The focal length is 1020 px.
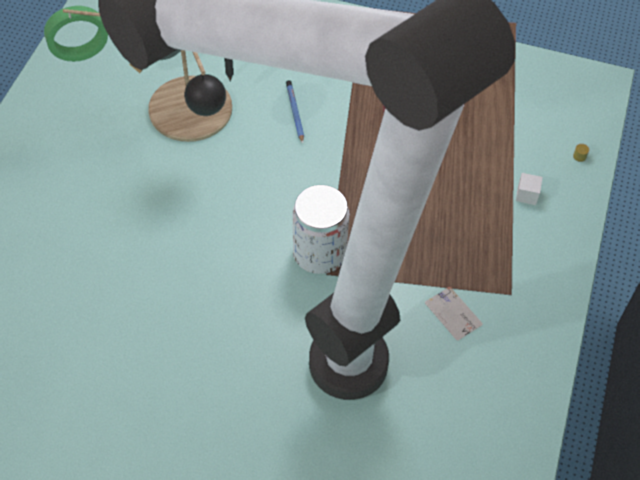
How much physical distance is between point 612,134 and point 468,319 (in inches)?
19.26

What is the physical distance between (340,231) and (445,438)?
354 millimetres

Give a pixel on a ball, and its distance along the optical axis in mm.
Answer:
[205,95], 1622 mm

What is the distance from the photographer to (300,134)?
1838 millimetres

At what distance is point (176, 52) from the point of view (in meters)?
1.29

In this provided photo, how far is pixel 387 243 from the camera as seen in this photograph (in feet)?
3.92

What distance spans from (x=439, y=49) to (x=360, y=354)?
0.66 m

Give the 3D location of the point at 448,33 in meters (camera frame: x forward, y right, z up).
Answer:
(0.900, 0.113, 0.182)

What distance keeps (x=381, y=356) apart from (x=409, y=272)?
18.5 cm

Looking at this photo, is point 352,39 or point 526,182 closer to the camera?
point 352,39

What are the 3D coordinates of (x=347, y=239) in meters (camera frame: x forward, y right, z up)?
(1.671, 0.045, 0.001)

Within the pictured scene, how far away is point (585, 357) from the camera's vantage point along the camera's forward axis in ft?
8.63

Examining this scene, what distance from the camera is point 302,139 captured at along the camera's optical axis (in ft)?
6.03

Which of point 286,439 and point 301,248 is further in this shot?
point 301,248

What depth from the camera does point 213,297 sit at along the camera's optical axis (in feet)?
5.45

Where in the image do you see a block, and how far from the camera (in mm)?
(528, 189), 1749 mm

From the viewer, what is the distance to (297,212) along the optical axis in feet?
5.22

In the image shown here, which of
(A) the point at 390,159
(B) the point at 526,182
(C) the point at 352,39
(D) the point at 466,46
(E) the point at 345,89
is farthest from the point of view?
(E) the point at 345,89

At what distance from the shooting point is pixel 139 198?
1.77 m
